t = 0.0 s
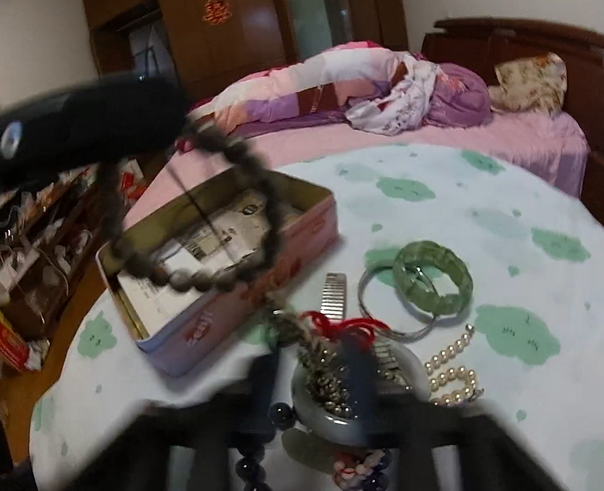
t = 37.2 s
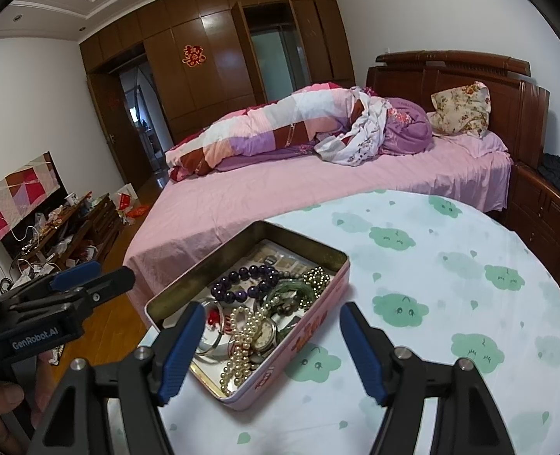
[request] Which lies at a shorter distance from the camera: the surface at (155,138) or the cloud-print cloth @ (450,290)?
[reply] the cloud-print cloth @ (450,290)
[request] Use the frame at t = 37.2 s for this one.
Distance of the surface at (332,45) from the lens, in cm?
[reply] 247.4 cm
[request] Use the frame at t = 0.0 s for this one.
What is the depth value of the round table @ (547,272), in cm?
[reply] 16.6 cm
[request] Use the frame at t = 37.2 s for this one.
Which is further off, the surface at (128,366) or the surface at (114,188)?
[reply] the surface at (114,188)
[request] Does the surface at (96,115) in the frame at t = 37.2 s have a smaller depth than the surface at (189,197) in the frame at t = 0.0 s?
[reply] no
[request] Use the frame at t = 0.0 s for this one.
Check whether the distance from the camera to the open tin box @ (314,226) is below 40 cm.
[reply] yes
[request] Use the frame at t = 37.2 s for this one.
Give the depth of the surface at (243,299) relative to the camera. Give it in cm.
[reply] 23.9 cm
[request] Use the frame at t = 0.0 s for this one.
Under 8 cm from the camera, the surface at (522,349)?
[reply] no
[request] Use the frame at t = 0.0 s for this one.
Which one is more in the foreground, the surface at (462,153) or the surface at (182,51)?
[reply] the surface at (462,153)
